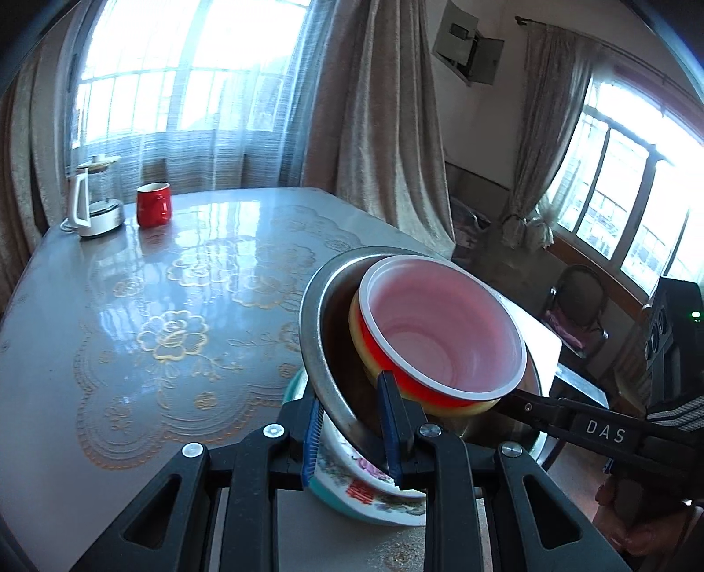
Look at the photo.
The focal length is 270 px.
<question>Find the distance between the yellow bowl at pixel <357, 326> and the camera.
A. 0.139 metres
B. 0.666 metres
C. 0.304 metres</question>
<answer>A. 0.139 metres</answer>
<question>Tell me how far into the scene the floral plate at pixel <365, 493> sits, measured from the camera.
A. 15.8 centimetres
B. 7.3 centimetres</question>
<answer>A. 15.8 centimetres</answer>
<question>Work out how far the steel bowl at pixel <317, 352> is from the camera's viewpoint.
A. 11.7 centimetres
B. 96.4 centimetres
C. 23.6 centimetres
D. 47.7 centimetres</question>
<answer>A. 11.7 centimetres</answer>
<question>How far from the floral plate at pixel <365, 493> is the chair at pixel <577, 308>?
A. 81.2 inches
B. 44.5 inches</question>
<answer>A. 81.2 inches</answer>
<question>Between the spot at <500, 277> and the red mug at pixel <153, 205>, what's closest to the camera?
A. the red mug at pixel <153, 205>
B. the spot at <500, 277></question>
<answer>A. the red mug at pixel <153, 205></answer>
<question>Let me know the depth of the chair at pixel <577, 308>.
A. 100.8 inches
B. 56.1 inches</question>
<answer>B. 56.1 inches</answer>
